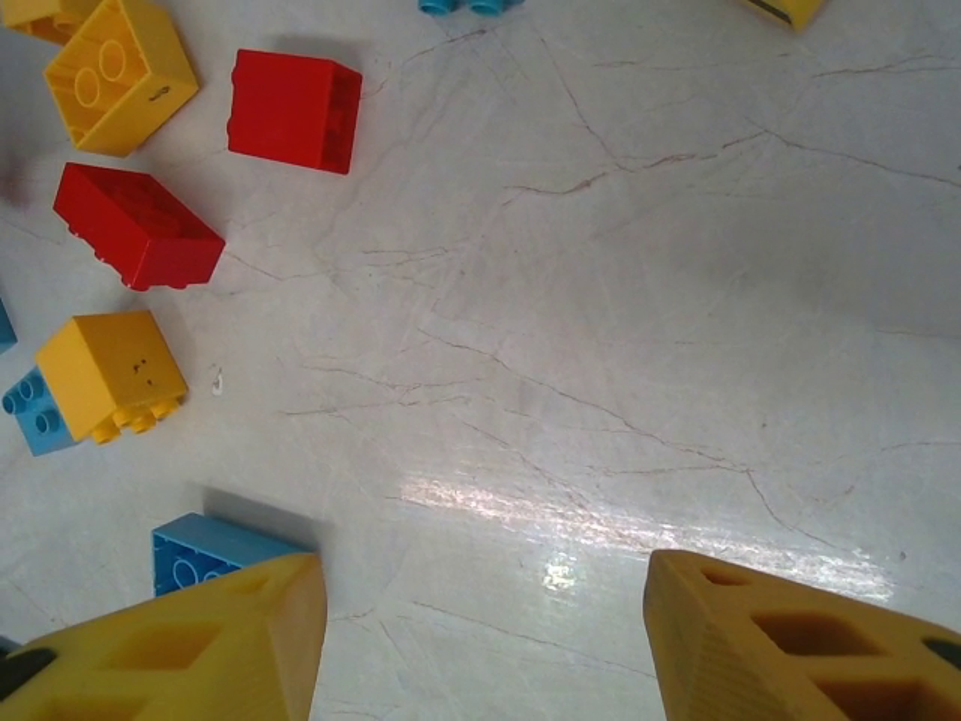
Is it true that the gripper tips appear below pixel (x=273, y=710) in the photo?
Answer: no
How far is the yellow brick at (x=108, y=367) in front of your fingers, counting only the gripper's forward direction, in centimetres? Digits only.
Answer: 12.5
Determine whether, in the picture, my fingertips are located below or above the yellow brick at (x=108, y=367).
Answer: below
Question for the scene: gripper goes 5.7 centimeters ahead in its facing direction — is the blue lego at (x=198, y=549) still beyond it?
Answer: yes
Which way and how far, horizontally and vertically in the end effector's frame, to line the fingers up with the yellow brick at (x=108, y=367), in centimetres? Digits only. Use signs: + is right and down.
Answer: [-13.7, 2.5]
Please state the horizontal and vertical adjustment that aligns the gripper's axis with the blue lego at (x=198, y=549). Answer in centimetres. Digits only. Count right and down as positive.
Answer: [-10.4, 8.5]
